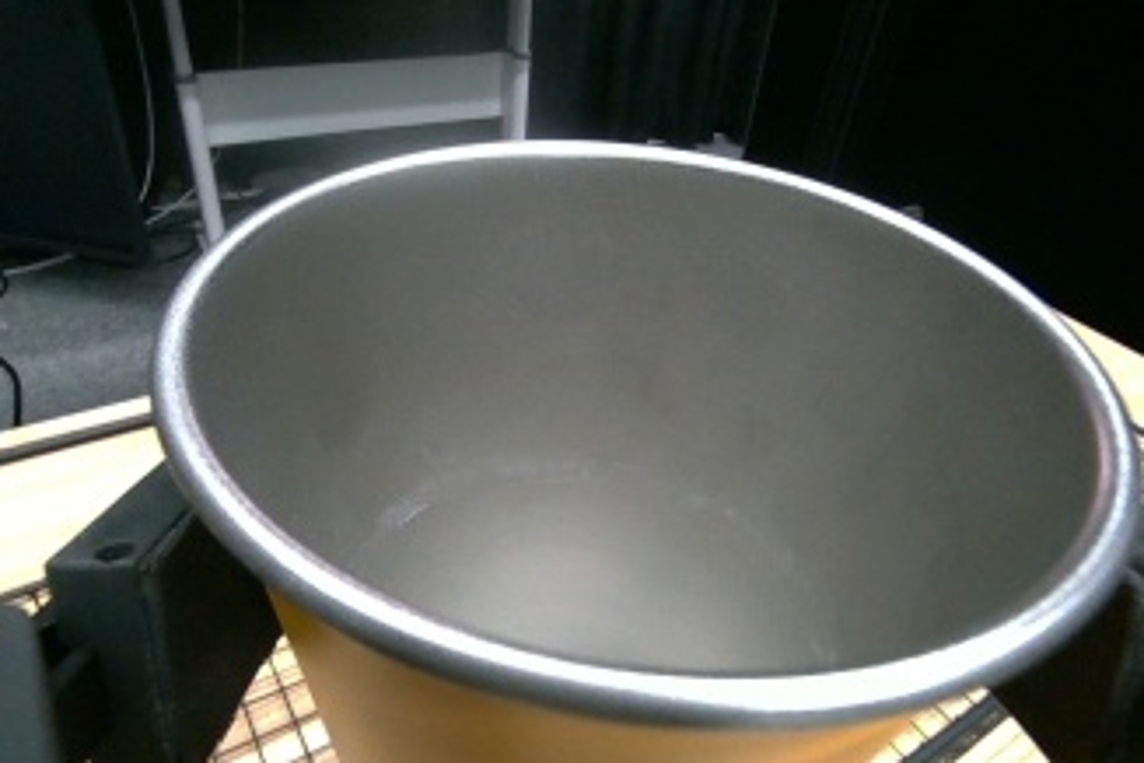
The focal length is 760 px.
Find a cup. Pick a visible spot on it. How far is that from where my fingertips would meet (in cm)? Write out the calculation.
Where the fingertips would meet: at (586, 456), depth ≈ 11.4 cm
Cup: at (620, 512), depth ≈ 12.2 cm
Forward = object depth − fingertip depth = 12.2 − 11.4 = 0.8 cm
Right of the fingertips ≈ 0.6 cm
Down from the fingertips ≈ 1.0 cm
Total distance = √(forward² + right² + down²) = √(0.8² + 0.6² + 1.0²) = 1.4 cm
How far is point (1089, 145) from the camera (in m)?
1.031
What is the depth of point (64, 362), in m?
1.371
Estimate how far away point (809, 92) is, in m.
1.357
